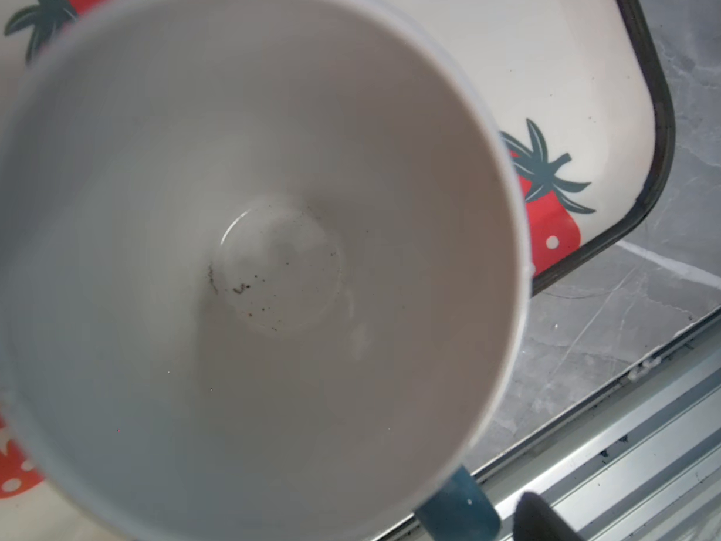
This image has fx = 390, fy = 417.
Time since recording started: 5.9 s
<question>Tell me which of the spot at (x=477, y=176) and the spot at (x=601, y=491) is more distant from the lens.</question>
<answer>The spot at (x=601, y=491)</answer>
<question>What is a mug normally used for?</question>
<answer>It is normally used for drinking hot drinks such as tea or coffee.</answer>
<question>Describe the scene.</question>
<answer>The camera looks down into a pale mug with a few dark specks at the bottom. Behind it is a cream tray with a dark rim and a fruit design, resting on a grey veined surface. Silvery metal rails run across the lower right corner.</answer>
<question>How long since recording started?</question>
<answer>Recording started 5.9 s ago.</answer>
<question>What's the range from the camera to the light blue cup at (x=250, y=253) in mm?</question>
<answer>146 millimetres</answer>
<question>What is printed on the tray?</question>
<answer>It has red strawberries with white dots and dark green leaves.</answer>
